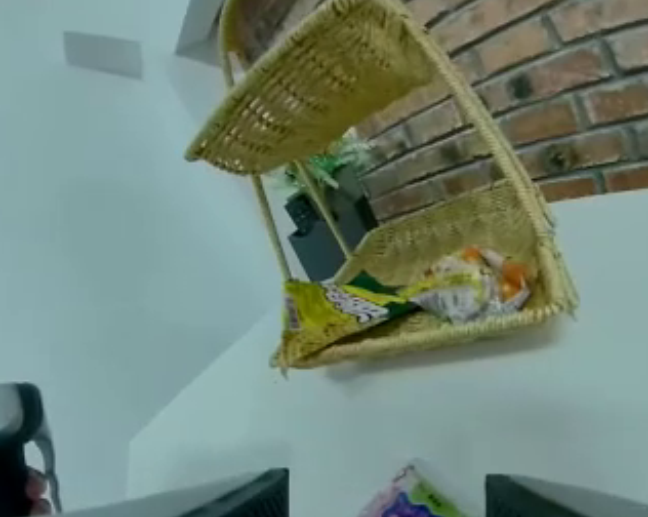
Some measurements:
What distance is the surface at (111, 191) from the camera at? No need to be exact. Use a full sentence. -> From where the picture was taken, the surface at (111, 191) is about 724 millimetres away.
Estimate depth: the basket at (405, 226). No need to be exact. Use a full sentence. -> Relative to the camera, the basket at (405, 226) sits at a depth of 398 millimetres.
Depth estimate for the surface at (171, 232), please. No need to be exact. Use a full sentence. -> The distance from the camera to the surface at (171, 232) comes out to 770 millimetres.
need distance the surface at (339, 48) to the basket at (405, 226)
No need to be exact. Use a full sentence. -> The surface at (339, 48) and the basket at (405, 226) sit about 274 millimetres from each other.
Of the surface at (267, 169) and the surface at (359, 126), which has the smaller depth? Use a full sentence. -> Between the surface at (267, 169) and the surface at (359, 126), the lens is nearest to the surface at (267, 169).
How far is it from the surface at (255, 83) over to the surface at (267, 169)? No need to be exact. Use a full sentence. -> A string stretched from the surface at (255, 83) to the surface at (267, 169) would measure 80 millimetres.
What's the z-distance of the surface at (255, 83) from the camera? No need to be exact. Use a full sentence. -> The camera is separated from the surface at (255, 83) by 170 millimetres.
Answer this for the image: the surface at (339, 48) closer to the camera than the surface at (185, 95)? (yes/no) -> yes
